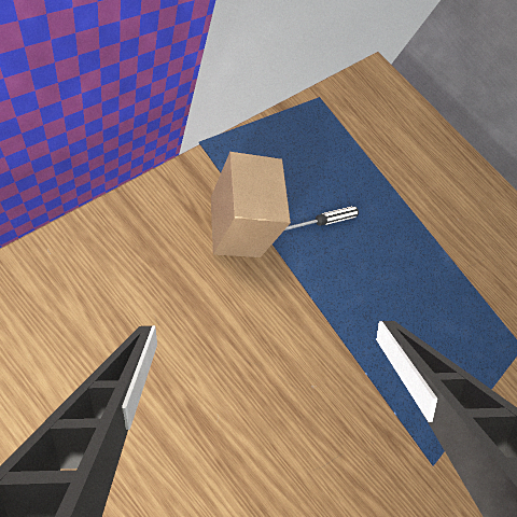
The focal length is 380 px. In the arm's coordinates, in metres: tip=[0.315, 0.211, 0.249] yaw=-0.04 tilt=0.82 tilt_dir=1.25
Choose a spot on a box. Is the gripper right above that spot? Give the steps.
Box: at (249, 206)
Going straight down, the gripper lands at: (172, 389)
Gap right in the picture ≈ 0.046 m
Gap up in the picture ≈ 0.138 m
Picture right, in the arm's axes = (cos(yaw), sin(yaw)) = (cos(-0.04), sin(-0.04)) = (0.999, -0.040)
Picture up, in the arm's axes = (-sin(yaw), cos(yaw)) = (0.040, 0.999)
Move = gap right * picture right + gap up * picture up = 0.046 * (0.999, -0.040) + 0.138 * (0.040, 0.999) = (0.051, 0.136) m
Goal = tip + move = (0.315, 0.211) + (0.051, 0.136) = (0.366, 0.347) m
Length of the move = sqrt(0.051^2 + 0.136^2) = 0.145 m
Lined up (within 0.02 m)? 0.145 >= 0.02, so no
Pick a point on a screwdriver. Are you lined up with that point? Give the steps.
Screwdriver: at (331, 218)
Going straight down, the gripper lands at: (172, 389)
Gap right in the picture ≈ 0.165 m
Gap up in the picture ≈ 0.181 m
Picture right, in the arm's axes = (cos(yaw), sin(yaw)) = (cos(-0.04), sin(-0.04)) = (0.999, -0.040)
Picture up, in the arm's axes = (-sin(yaw), cos(yaw)) = (0.040, 0.999)
Move = gap right * picture right + gap up * picture up = 0.165 * (0.999, -0.040) + 0.181 * (0.040, 0.999) = (0.172, 0.174) m
Goal = tip + move = (0.315, 0.211) + (0.172, 0.174) = (0.487, 0.385) m
Length of the move = sqrt(0.172^2 + 0.174^2) = 0.245 m
Lined up (within 0.02 m)? 0.245 >= 0.02, so no
